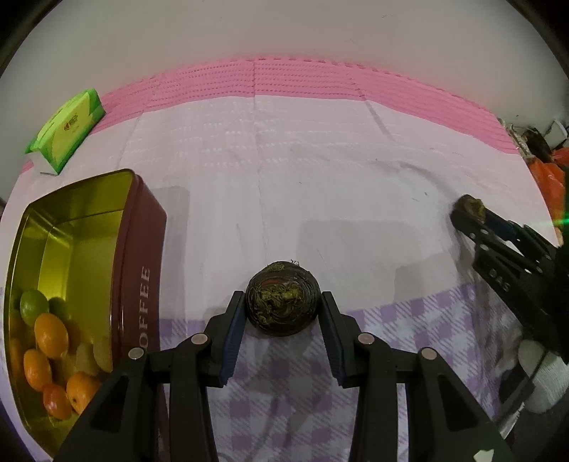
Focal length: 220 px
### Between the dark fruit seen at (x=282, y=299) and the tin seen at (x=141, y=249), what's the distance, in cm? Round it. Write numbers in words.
nine centimetres

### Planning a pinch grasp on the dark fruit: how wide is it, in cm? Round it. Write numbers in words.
four centimetres

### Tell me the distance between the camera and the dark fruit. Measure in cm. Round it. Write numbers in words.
ten centimetres

